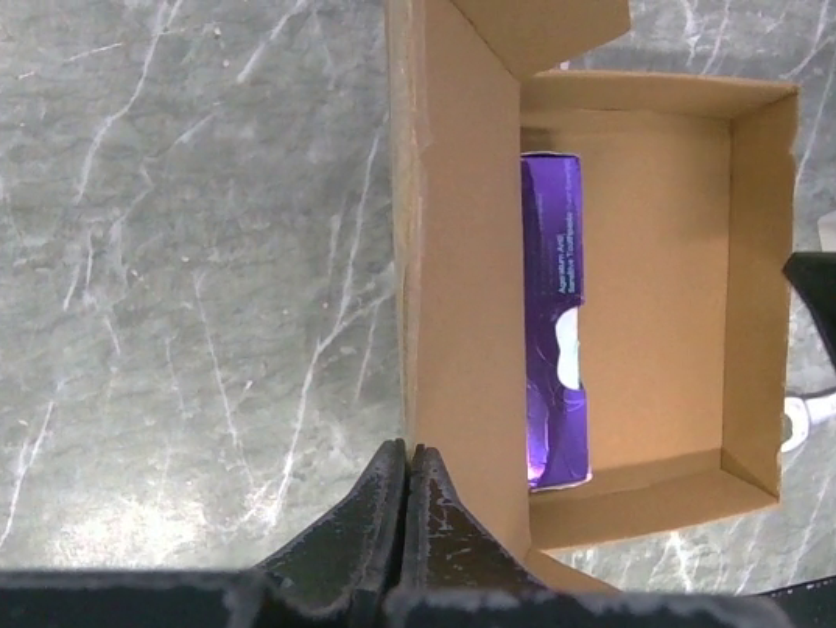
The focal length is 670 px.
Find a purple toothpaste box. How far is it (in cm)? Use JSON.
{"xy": [551, 170], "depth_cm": 36.2}
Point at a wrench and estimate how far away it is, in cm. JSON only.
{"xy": [808, 412], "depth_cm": 50.6}
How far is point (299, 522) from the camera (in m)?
0.402
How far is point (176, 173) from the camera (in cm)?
35.2
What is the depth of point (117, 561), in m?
0.373
